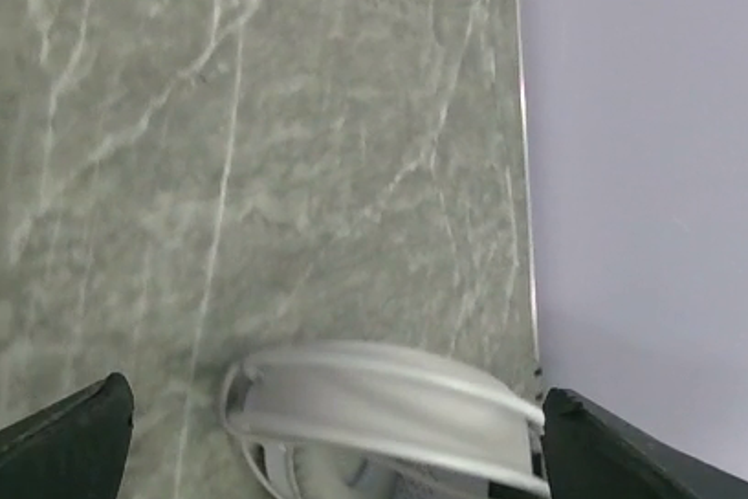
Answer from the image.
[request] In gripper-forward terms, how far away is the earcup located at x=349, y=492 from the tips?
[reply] 11.4 cm.
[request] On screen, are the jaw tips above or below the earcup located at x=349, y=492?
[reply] Above.
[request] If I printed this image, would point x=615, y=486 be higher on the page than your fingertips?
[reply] No.
